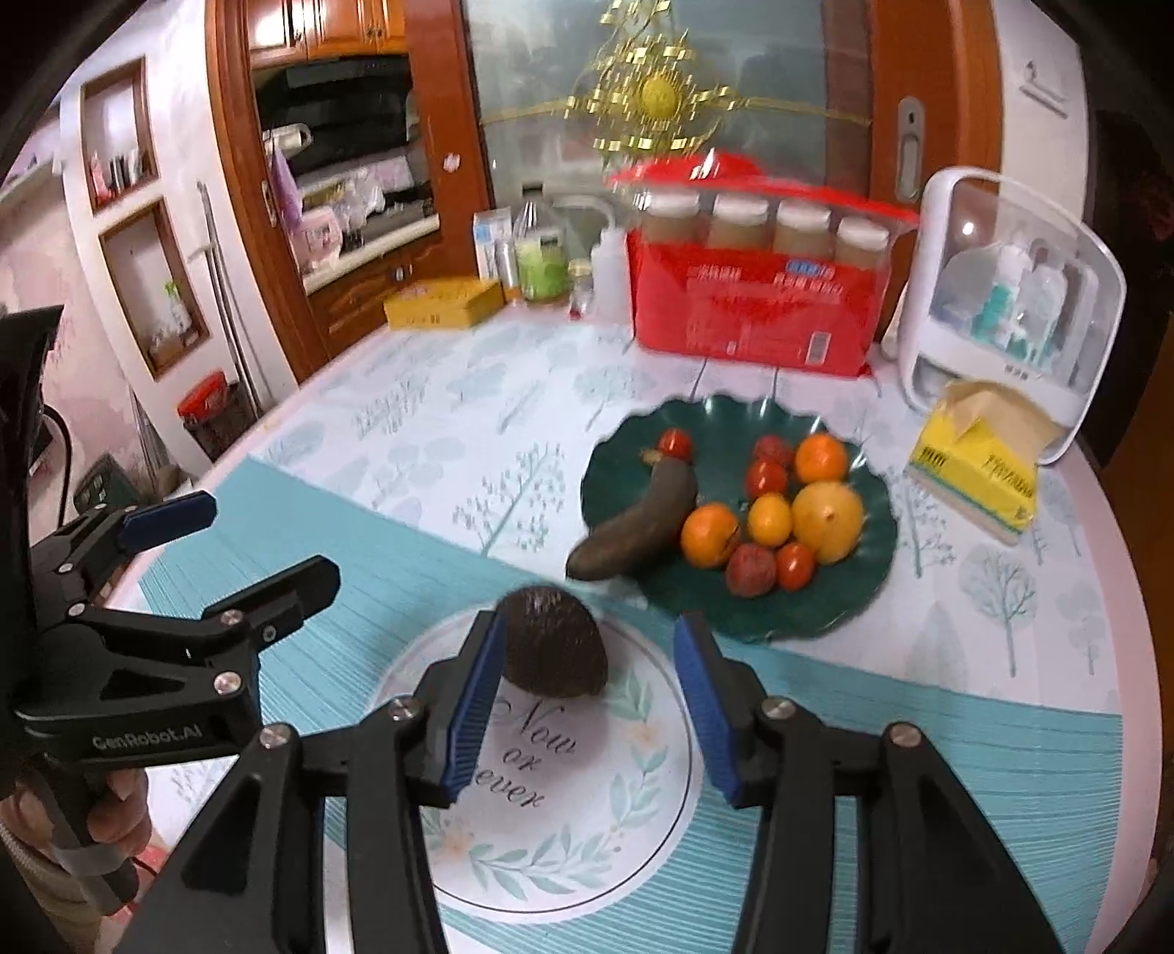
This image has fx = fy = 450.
(1) Reading the scene left to right like a line of text, which comes first, the dark avocado or the yellow fruit seen at <828, 519>?
Solution: the dark avocado
(2) A vertical line sweeps across the photo from left to right. Which does it reach last, the yellow fruit seen at <828, 519> or the dark avocado?
Solution: the yellow fruit
